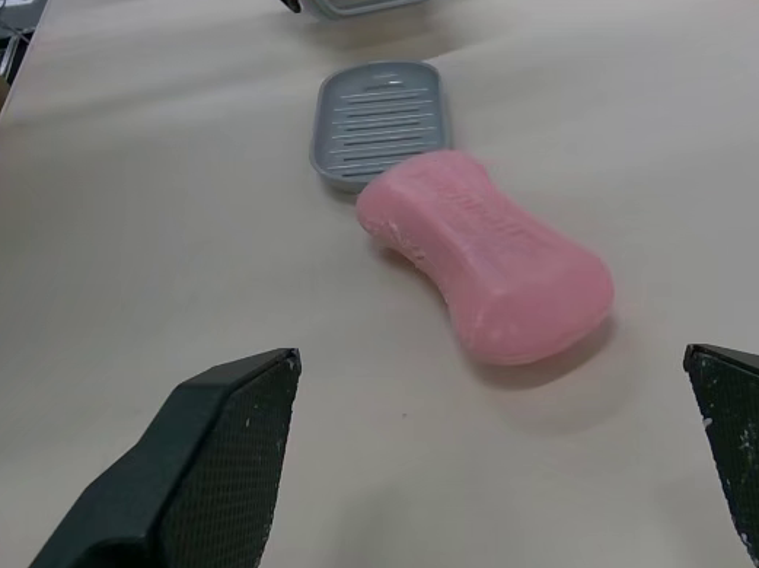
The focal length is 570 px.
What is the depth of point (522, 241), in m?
0.16
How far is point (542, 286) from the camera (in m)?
0.15
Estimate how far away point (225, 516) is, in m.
0.07
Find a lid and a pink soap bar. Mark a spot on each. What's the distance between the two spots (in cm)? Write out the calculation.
Lid: at (382, 114), depth ≈ 23.8 cm
Pink soap bar: at (523, 292), depth ≈ 14.9 cm
Gap in the image plane ≈ 9.3 cm
Depth gap = 23.8 - 14.9 = 8.9 cm
Straight-line distance = √(gap in the image plane² + depth gap²) = √(9.3² + 8.9²) = 12.9 cm
